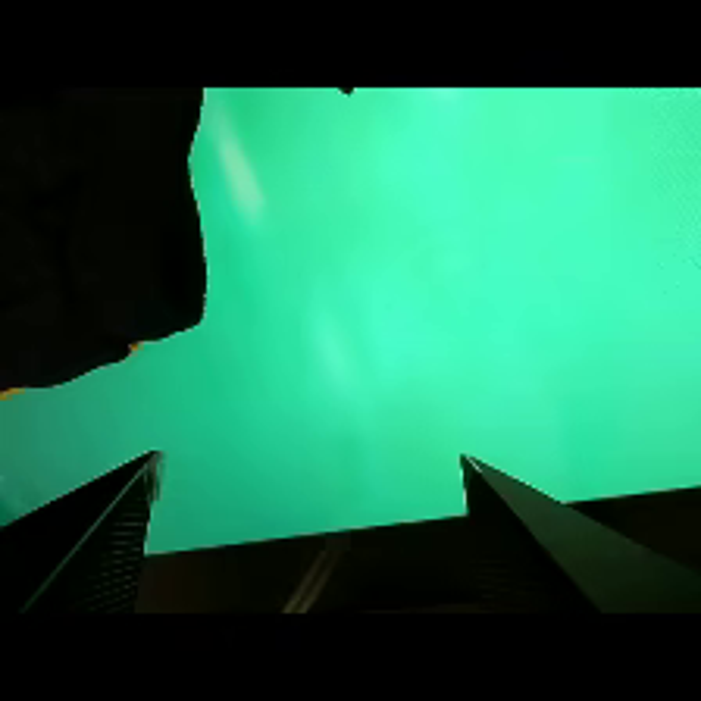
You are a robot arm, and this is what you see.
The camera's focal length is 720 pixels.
Of the spot at (x=558, y=167) and the spot at (x=89, y=248), which lies nearer to the camera? Use a full sentence. -> In the depth comparison of the spot at (x=558, y=167) and the spot at (x=89, y=248), the closer one is the spot at (x=558, y=167).
how far away is the spot at (x=630, y=255) from the camera in this shot
Answer in metres. No need to be exact. Use a full sentence. -> The estimated depth of the spot at (x=630, y=255) from the camera is 0.28 metres.
Camera-to-spot at (x=164, y=524) range? Answer in metres. No need to be exact. Use a full sentence. -> The camera is separated from the spot at (x=164, y=524) by 0.38 metres.
Please tell me the depth of the spot at (x=489, y=133) as seen from the camera. Answer in metres. No need to be exact. Use a full sentence. -> Relative to the camera, the spot at (x=489, y=133) sits at a depth of 0.29 metres.
Need to know how much deeper the spot at (x=251, y=333) is than the spot at (x=639, y=367). Answer in metres. No need to be exact. Use a full sentence. -> Compared with the spot at (x=639, y=367), the spot at (x=251, y=333) is farther from the lens by 0.05 metres.
